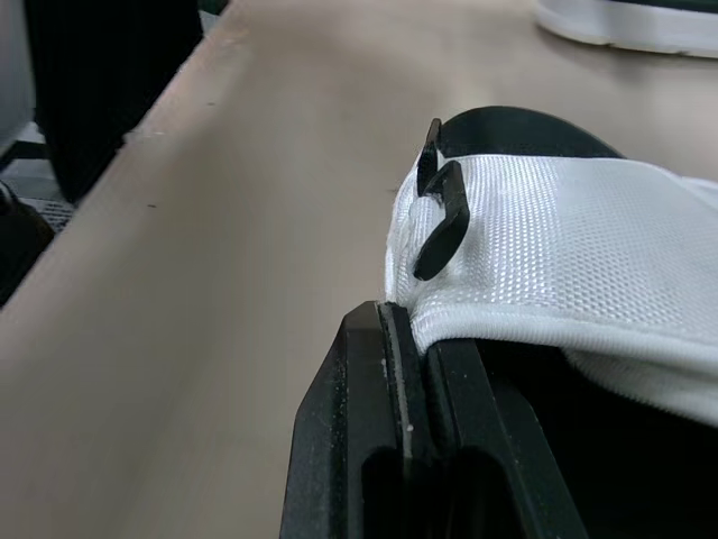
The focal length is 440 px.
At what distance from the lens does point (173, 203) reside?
175mm

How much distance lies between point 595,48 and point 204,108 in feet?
0.815

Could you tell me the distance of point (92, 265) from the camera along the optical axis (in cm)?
15.3

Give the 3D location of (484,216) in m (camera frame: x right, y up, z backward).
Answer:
(0.025, 0.011, -0.090)

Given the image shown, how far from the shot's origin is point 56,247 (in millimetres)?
157

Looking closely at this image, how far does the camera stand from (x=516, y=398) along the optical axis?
61 mm

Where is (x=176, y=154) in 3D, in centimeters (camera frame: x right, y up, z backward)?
(-8.2, 5.3, -19.5)

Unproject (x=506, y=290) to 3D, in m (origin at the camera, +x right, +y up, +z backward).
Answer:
(0.023, -0.003, -0.070)

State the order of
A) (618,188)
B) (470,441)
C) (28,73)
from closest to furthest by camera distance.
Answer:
1. (470,441)
2. (618,188)
3. (28,73)

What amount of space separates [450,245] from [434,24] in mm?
275

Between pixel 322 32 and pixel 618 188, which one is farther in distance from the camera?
pixel 322 32

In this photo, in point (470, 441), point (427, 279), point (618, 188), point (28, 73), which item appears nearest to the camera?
point (470, 441)

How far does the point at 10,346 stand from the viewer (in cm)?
13.2

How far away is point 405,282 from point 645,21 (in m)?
0.277

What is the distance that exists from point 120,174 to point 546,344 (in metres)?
0.183

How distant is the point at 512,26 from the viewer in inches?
11.66

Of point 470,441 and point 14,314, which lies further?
point 14,314

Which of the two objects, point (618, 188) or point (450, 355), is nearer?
point (450, 355)

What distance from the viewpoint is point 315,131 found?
21.2cm

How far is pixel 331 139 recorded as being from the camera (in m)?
0.209

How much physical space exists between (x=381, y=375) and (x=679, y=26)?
1.008 ft

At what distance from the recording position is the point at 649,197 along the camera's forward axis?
10.5 centimetres

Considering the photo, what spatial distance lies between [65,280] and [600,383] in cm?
16.1
